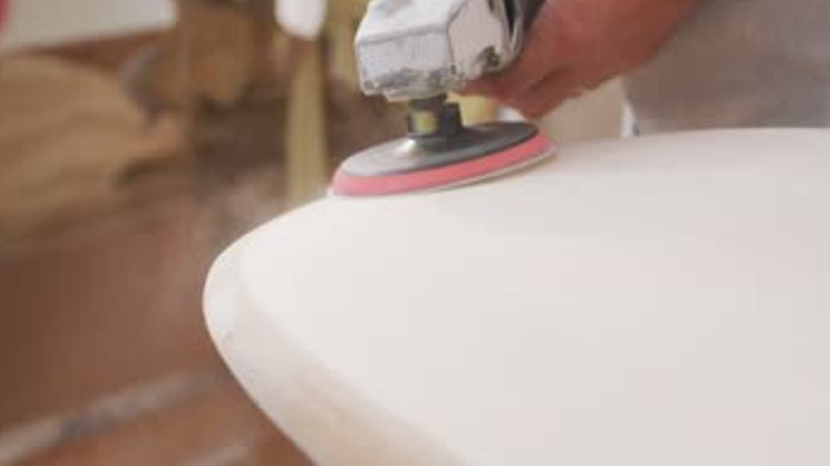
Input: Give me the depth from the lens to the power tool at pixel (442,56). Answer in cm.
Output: 104.5cm, roughly.
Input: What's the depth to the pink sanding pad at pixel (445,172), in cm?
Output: Roughly 105.6cm from the viewpoint.
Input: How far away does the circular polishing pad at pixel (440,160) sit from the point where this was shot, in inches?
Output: The circular polishing pad at pixel (440,160) sits about 41.9in away.
